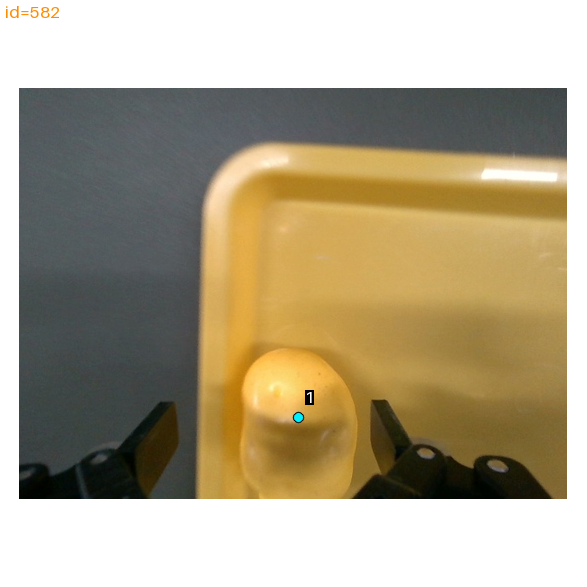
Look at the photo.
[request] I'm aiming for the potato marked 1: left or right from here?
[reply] right
